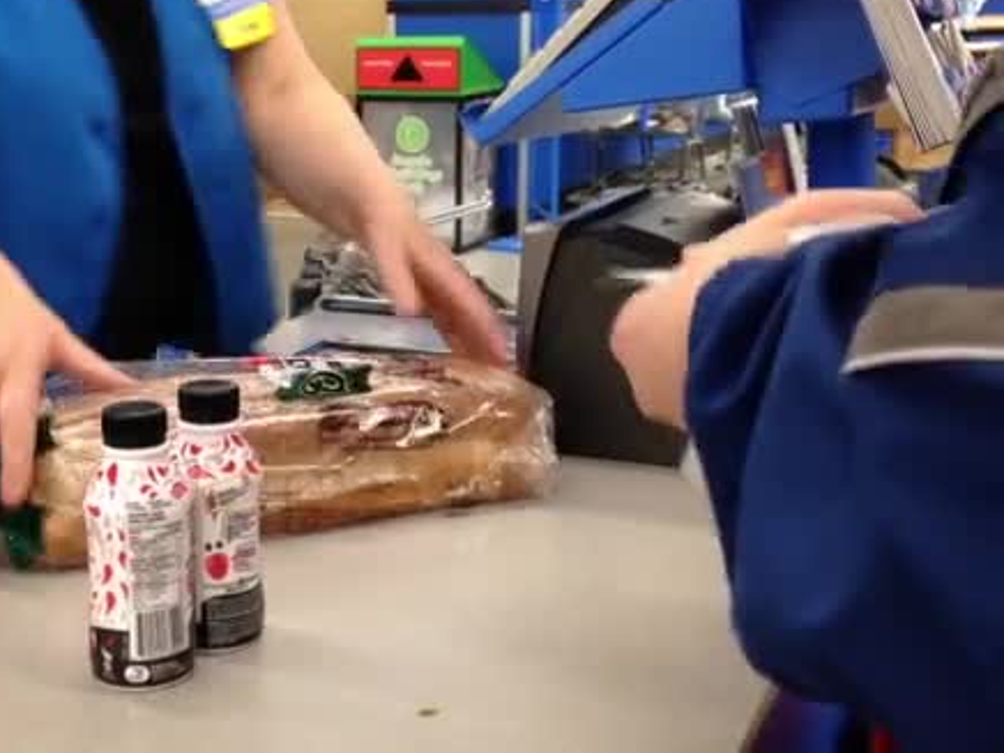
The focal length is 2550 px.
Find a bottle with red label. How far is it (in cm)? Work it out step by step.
Position in the image: (139, 553)
Edges: (134, 401), (143, 687)
Size in pixels = sqrt((143 - 134)^2 + (687 - 401)^2) = 286 px
Real size ≈ 13.3 cm
Distance = focal length * real size / size in pixels = 2550 * 13.3 / 286 = 118.6 cm
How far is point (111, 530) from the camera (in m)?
1.187
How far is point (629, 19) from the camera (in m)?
1.506
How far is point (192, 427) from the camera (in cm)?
123.7
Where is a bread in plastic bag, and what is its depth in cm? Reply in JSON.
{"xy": [295, 438], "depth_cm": 141.0}
